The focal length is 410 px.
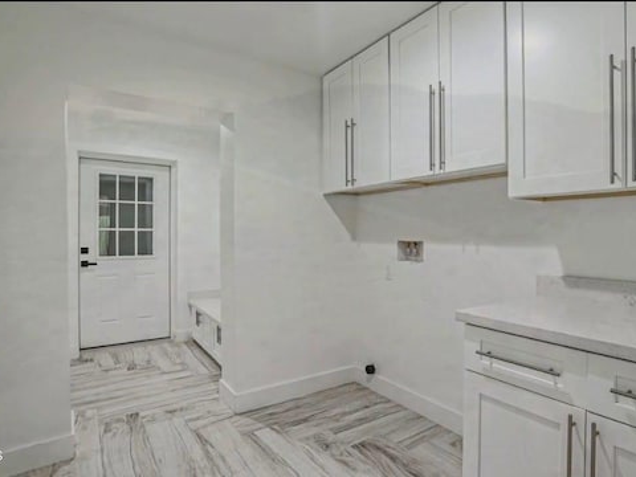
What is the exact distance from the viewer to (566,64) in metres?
1.00

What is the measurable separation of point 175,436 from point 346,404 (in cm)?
80

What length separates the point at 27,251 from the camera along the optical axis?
4.92 ft

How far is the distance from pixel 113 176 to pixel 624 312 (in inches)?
127

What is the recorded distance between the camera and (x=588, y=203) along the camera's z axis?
125cm

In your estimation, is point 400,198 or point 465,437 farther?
point 400,198

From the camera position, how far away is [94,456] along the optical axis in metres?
1.66

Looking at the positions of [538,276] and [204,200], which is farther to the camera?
[204,200]

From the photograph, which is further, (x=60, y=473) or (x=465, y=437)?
(x=60, y=473)

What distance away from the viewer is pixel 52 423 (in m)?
1.60

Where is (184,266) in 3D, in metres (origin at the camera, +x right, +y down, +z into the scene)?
(-1.08, 0.24, 3.42)

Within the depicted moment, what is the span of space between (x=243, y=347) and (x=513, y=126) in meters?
1.53

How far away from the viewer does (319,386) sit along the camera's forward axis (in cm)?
222

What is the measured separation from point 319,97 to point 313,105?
0.05 meters

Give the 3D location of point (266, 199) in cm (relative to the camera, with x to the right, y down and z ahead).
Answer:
(-25, -19, 204)

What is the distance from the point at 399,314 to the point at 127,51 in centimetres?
180

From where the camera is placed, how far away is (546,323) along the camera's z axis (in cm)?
98

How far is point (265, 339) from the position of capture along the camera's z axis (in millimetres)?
2062

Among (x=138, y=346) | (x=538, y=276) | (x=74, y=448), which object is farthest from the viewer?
(x=138, y=346)

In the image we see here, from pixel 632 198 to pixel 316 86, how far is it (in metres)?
1.49

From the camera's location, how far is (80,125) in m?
2.94

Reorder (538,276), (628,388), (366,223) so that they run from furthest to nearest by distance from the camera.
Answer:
(366,223) → (538,276) → (628,388)

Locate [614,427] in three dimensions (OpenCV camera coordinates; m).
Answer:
(0.63, 0.40, 0.81)
